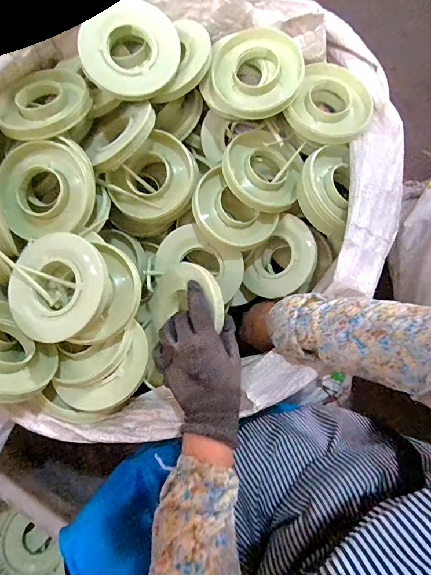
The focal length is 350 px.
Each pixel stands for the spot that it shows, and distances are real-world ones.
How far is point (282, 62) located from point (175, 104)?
6.76 inches

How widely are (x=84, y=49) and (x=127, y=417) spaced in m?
0.484

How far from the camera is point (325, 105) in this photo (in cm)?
57.9

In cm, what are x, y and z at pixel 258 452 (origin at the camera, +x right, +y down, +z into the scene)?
(5.8, 22.3, 47.6)

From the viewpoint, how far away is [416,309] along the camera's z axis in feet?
1.126

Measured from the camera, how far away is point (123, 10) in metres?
0.470

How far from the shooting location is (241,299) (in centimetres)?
58.9

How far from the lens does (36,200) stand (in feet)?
1.613

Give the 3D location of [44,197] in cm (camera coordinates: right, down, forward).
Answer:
(-24.5, -12.9, 50.3)

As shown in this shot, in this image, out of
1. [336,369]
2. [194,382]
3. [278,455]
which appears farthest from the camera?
[278,455]

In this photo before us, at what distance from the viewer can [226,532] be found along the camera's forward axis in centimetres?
32.6

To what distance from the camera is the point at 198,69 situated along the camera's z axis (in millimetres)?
505

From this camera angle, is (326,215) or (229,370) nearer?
(229,370)

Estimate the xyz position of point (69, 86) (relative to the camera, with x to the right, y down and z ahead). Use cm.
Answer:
(-20.9, -28.7, 50.2)

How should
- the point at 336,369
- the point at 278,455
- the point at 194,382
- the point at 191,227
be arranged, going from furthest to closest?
the point at 191,227 → the point at 278,455 → the point at 336,369 → the point at 194,382

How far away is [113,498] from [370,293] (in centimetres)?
42.2

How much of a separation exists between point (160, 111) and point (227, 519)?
0.556 meters

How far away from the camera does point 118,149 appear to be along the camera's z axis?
49.6 cm

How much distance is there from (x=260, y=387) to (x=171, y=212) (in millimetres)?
278

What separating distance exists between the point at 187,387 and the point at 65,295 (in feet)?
0.650

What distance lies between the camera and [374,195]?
0.480 metres

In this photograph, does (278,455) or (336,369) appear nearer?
(336,369)
